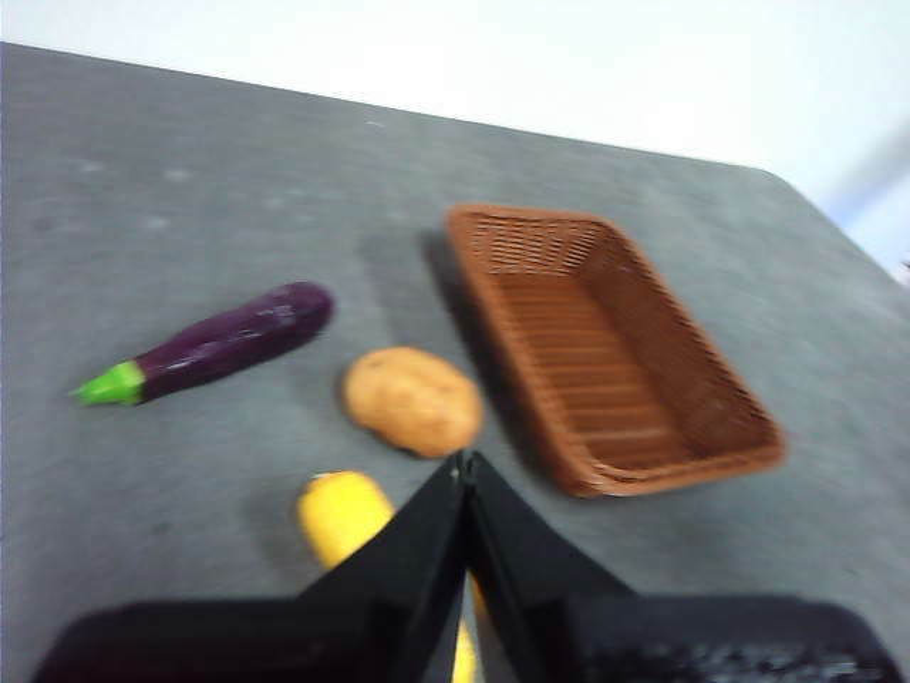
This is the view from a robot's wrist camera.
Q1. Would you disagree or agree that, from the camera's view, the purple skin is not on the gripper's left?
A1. Disagree

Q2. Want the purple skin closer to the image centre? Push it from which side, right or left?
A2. Left

